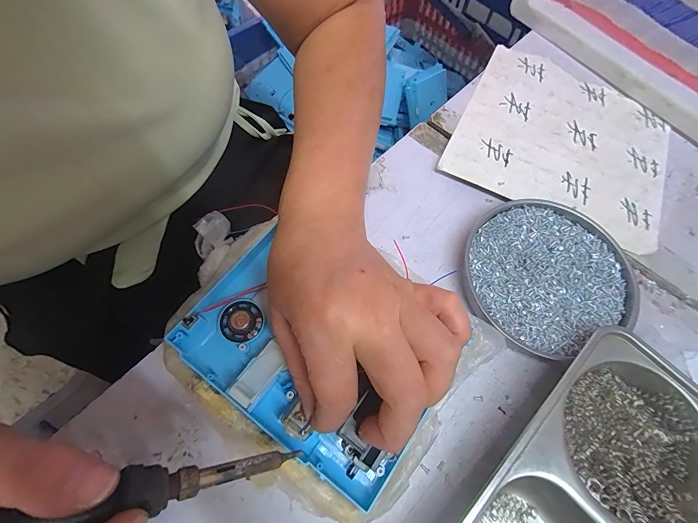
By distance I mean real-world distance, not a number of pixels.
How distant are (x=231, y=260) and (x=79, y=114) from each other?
0.12 meters

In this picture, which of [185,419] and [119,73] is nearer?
[119,73]

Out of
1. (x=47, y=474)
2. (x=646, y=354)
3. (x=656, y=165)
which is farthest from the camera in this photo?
(x=656, y=165)

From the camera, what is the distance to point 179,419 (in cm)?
24.5

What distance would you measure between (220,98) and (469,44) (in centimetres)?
108.4

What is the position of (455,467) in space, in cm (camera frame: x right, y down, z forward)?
(7.5, 14.4, 24.3)

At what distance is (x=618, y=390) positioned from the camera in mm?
247

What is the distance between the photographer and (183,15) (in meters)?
0.20

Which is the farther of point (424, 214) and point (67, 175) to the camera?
point (424, 214)

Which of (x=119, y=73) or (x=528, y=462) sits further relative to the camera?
(x=528, y=462)

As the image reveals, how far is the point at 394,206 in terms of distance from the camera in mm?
326

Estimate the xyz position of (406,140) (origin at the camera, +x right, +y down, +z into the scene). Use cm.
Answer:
(6.1, -12.8, 36.1)

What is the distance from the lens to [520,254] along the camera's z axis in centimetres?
29.7

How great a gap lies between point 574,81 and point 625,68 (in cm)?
4.9

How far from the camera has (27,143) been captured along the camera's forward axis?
169mm

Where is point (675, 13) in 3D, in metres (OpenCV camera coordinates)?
(0.426, -0.323, 0.438)

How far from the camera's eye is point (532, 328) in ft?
0.87

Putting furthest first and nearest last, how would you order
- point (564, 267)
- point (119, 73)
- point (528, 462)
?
point (564, 267)
point (528, 462)
point (119, 73)

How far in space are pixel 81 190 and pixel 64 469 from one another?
0.15 metres

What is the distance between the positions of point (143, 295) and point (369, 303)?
460 mm

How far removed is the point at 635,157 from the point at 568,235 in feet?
0.49

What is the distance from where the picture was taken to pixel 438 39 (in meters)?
1.13

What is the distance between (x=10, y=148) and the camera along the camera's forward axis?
0.546ft
